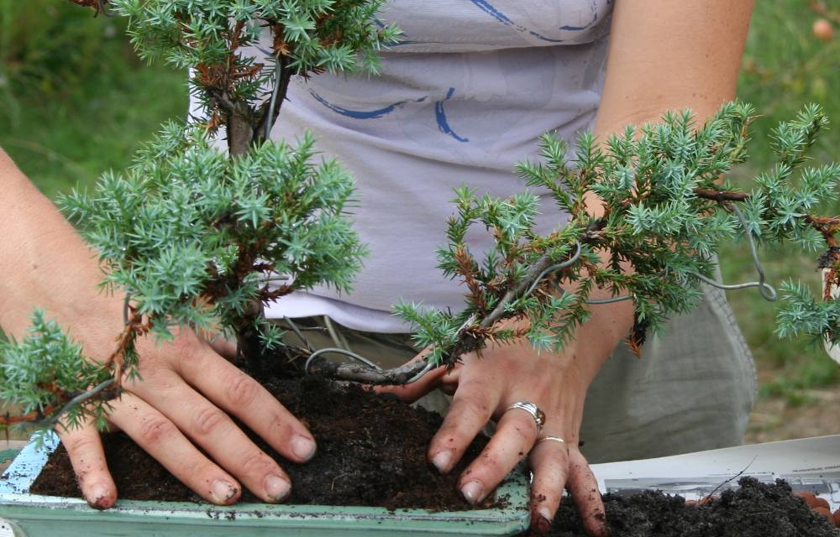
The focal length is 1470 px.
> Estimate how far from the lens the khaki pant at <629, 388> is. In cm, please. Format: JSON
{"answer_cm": 125.2}
